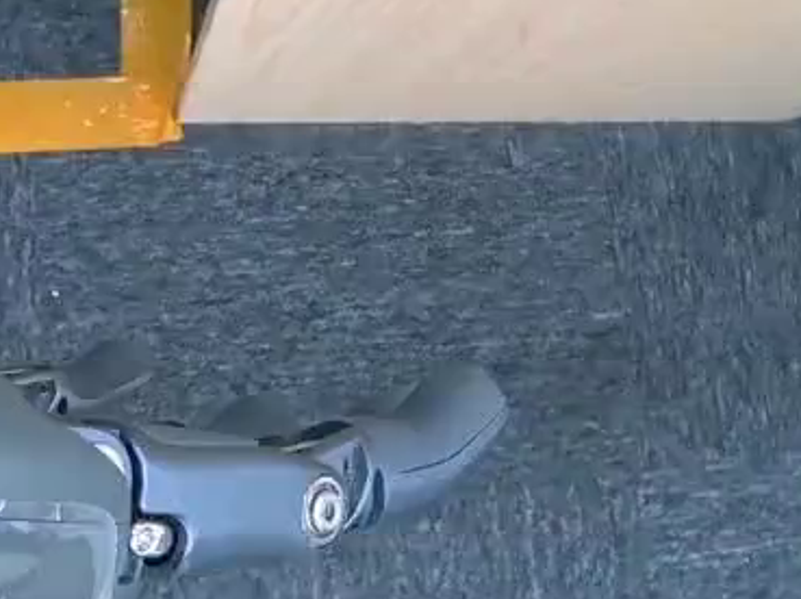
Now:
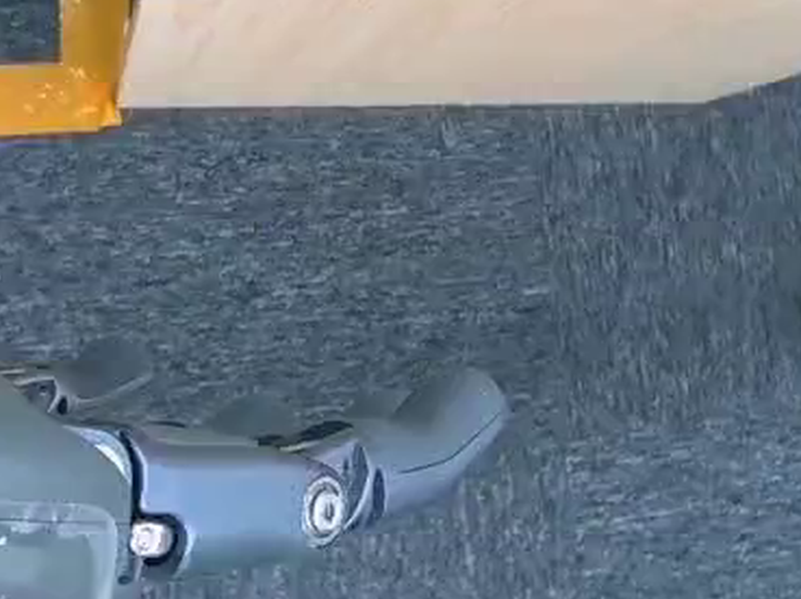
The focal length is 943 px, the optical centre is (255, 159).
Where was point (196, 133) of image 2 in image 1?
[257, 149]
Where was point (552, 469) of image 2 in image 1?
[623, 501]
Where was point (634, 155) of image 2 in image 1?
[710, 175]
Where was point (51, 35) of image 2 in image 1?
[112, 50]
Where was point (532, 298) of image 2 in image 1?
[603, 322]
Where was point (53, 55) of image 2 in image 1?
[114, 69]
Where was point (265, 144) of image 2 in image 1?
[328, 161]
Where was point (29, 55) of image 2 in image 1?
[90, 69]
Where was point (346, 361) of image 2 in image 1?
[410, 385]
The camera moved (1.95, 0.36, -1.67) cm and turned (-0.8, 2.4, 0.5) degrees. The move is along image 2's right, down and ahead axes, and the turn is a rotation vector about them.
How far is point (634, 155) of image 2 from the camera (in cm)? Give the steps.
Same point in image 1: (710, 175)
Lens distortion: small
Corrected for the turn = (710, 175) rotated by (0.8, -2.4, -0.5) degrees = (662, 158)
Parallax in x = 662 - 634 = 28 px
Pixels from centre = 662 - 255 = 407 px
Depth = (focal length × move right - pixels from centre × move ahead) / parallax = (943 × 1.95 - 407 × (-1.67)) / 28 = (1838.85 - (-679.69)) / 28 = 2518.54 / 28 = 89.9 cm
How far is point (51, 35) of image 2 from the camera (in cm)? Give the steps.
Same point in image 1: (112, 50)
Lens distortion: small
Corrected for the turn = (112, 50) rotated by (0.8, -2.4, -0.5) degrees = (70, 37)
Parallax in x = 70 - 51 = 19 px
Pixels from centre = 70 - 255 = -185 px
Depth = (focal length × move right - pixels from centre × move ahead) / parallax = (943 × 1.95 - (-185) × (-1.67)) / 19 = (1838.85 - 308.95) / 19 = 1529.9 / 19 = 80.5 cm
